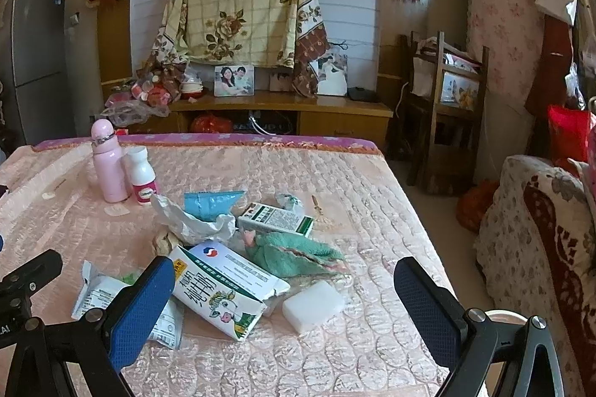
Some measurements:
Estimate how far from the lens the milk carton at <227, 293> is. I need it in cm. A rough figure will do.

24 cm

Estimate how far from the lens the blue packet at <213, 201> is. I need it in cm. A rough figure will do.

31 cm

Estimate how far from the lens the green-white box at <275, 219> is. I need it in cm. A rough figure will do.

39 cm

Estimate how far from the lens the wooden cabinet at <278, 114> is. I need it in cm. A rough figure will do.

150 cm

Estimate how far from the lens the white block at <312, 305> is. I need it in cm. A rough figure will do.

25 cm

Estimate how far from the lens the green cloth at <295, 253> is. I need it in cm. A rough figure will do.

30 cm

